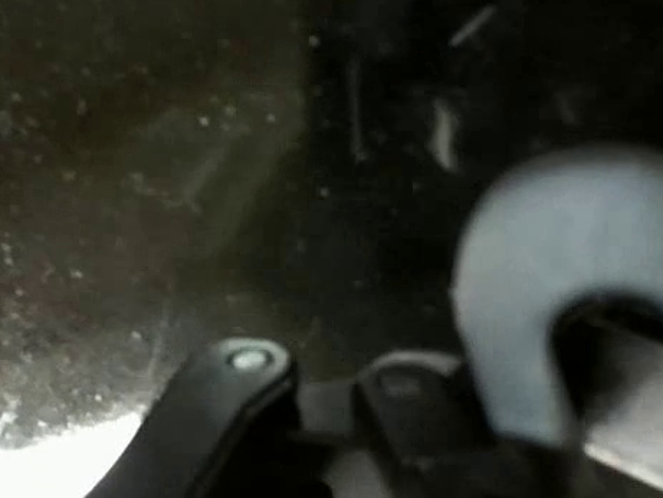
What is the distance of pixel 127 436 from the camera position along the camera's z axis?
0.219 m

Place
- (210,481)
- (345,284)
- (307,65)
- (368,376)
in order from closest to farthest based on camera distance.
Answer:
(210,481) < (368,376) < (307,65) < (345,284)

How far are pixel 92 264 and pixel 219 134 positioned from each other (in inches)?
1.52

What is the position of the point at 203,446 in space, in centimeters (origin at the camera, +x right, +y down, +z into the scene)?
(-1.3, 2.1, 11.3)

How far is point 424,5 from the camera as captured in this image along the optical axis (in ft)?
0.525

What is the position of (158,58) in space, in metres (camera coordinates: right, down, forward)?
(-0.028, -0.031, 0.173)

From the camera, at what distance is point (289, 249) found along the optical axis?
187 millimetres

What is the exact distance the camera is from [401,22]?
162mm

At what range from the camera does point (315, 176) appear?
17.9 cm

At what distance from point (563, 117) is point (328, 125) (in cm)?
3.8

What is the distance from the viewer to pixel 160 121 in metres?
0.179

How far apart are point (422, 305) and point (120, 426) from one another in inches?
2.81

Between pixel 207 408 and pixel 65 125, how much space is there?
81 mm

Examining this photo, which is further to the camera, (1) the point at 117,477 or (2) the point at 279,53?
(2) the point at 279,53

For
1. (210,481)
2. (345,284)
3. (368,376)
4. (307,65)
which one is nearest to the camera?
(210,481)

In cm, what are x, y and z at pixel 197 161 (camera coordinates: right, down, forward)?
(-2.3, -1.5, 18.2)

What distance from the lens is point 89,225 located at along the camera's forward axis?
0.634 ft

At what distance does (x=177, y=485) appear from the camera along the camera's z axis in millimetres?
106

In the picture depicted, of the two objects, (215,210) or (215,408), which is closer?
(215,408)

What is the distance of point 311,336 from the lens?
0.196 m

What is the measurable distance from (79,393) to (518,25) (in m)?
0.116

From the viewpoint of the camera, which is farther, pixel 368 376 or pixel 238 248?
pixel 238 248
